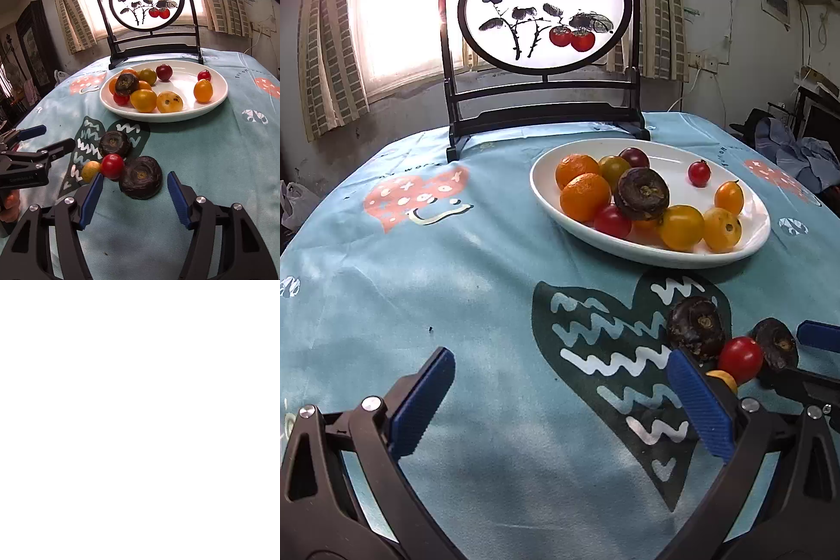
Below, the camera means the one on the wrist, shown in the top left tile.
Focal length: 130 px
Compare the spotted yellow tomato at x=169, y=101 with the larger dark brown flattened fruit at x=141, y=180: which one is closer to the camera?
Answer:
Depth-wise, of the spotted yellow tomato at x=169, y=101 and the larger dark brown flattened fruit at x=141, y=180, the nearer is the larger dark brown flattened fruit.
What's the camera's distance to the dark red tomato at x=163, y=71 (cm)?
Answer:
Relative to the camera, the dark red tomato at x=163, y=71 sits at a depth of 26.0 centimetres.
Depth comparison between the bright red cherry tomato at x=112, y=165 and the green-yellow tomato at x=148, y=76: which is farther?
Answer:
Of the bright red cherry tomato at x=112, y=165 and the green-yellow tomato at x=148, y=76, the more remote from the camera is the green-yellow tomato.
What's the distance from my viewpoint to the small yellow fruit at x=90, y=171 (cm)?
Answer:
From the lens, the small yellow fruit at x=90, y=171 is about 14.3 centimetres away.
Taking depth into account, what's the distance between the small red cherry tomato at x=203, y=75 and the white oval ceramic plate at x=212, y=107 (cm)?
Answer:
The vector from the small red cherry tomato at x=203, y=75 to the white oval ceramic plate at x=212, y=107 has a length of 12.2 centimetres.
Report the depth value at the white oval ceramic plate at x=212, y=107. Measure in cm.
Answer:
The distance between the lens and the white oval ceramic plate at x=212, y=107 is 15.2 centimetres.
